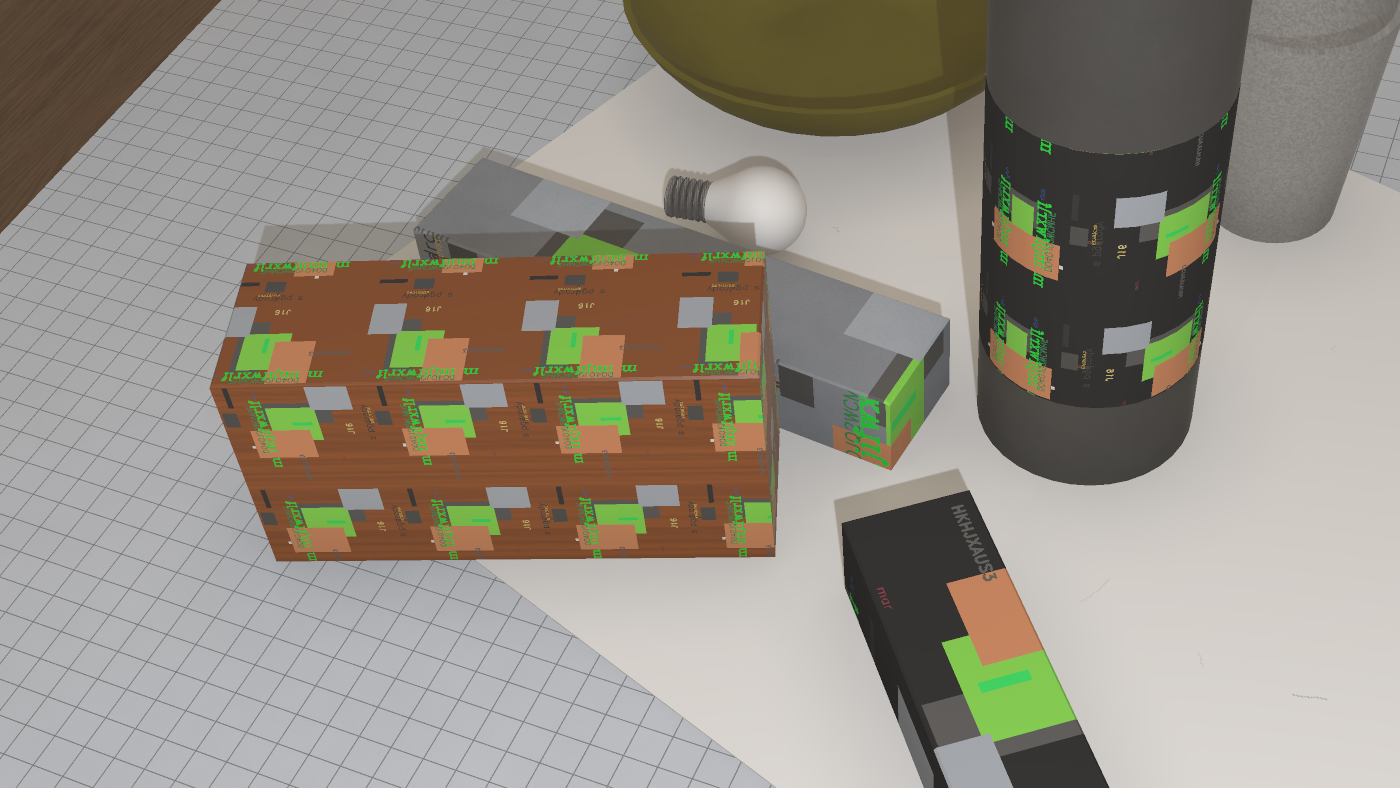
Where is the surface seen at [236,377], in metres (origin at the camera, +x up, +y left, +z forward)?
(0.005, 0.147, 0.632)

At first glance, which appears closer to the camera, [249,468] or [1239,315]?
[249,468]

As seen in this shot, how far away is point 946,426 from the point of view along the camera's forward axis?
0.714 meters

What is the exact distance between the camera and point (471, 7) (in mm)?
912

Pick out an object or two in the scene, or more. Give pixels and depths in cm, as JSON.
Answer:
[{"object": "box", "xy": [506, 407], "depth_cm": 63.0}]

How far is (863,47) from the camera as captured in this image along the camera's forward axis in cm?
86.0

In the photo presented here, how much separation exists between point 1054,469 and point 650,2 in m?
0.286

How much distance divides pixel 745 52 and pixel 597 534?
0.277 meters

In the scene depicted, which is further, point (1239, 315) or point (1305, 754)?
point (1239, 315)

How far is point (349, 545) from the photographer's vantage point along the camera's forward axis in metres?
0.687

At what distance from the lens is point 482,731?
0.643 metres

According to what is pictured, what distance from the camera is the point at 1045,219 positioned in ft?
1.997

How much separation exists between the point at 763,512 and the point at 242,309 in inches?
7.25

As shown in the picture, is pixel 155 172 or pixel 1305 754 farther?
pixel 155 172

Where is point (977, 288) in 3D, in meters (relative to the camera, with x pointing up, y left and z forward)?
(0.040, -0.106, 0.760)

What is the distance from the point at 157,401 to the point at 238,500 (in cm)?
6.5

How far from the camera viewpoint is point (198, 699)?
0.661m

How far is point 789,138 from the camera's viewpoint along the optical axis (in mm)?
829
